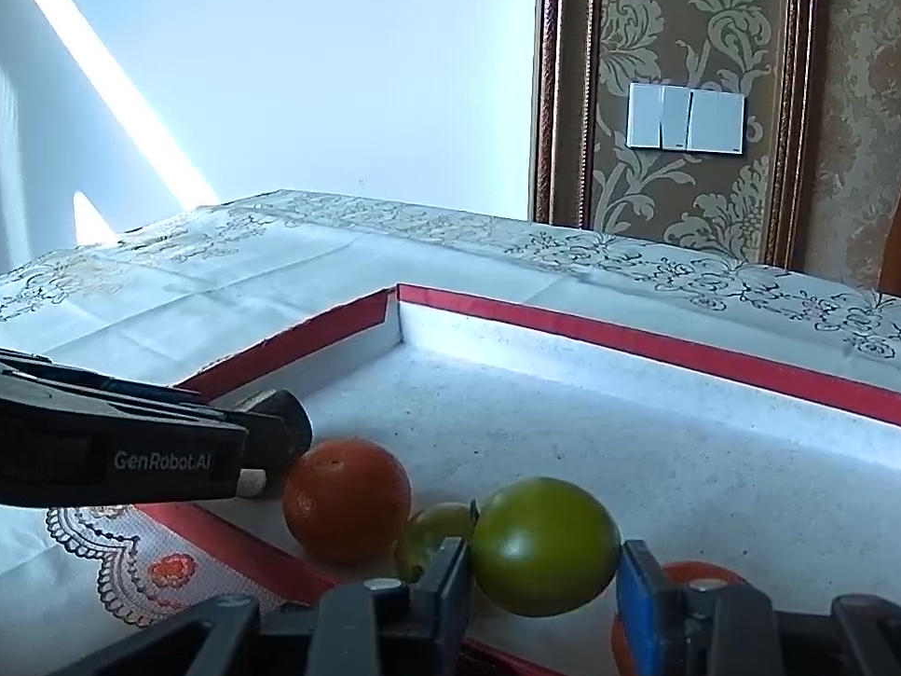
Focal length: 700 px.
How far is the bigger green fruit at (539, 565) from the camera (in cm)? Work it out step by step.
Real span ≈ 3.0 cm
Opposite edges: (527, 618), (559, 479)
Apparent span = √((559 - 527)² + (618 - 479)²) = 143 px
Depth = focal length · real span / apparent span = 700 · 3.0 / 143 = 14.7 cm
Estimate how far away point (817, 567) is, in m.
0.225
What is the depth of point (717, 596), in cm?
9.2
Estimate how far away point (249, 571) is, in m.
0.203
